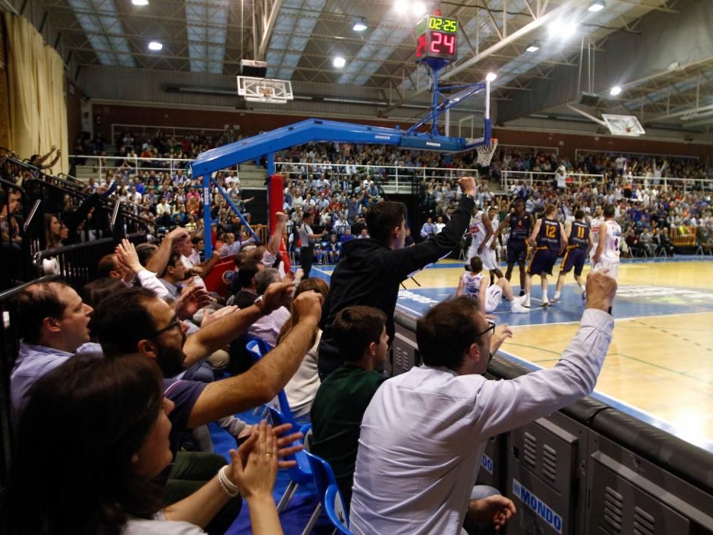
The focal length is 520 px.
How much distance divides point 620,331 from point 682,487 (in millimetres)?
6288

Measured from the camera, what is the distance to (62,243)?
6159 mm

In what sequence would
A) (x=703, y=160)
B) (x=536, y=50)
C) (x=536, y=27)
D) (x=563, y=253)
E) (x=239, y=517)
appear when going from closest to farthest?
(x=239, y=517) < (x=563, y=253) < (x=536, y=27) < (x=536, y=50) < (x=703, y=160)

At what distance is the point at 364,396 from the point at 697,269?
17.2 m

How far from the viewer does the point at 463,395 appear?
5.45 ft

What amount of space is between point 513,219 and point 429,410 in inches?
359

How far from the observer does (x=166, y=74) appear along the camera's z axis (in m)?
24.1

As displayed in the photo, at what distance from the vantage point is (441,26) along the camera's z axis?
12.1 metres

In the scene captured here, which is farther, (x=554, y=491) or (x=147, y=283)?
(x=147, y=283)

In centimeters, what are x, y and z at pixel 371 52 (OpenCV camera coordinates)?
(61, -910, 2192)

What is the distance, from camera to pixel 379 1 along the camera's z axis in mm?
16888

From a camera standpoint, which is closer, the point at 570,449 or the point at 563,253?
the point at 570,449

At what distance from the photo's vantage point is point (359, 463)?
6.16 ft

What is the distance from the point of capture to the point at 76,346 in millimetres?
2375

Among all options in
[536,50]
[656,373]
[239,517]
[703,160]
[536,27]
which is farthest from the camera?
[703,160]

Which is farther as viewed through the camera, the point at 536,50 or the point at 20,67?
the point at 536,50

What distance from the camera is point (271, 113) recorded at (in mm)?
25799

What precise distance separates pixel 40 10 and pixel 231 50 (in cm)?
731

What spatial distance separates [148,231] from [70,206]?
2.80 metres

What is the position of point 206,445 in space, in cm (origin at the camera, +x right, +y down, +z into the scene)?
(-92, 110, 317)

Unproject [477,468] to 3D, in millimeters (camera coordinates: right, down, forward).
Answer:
(418, 696, 1801)

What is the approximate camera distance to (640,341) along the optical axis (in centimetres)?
677

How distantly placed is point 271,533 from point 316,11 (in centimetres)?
1890
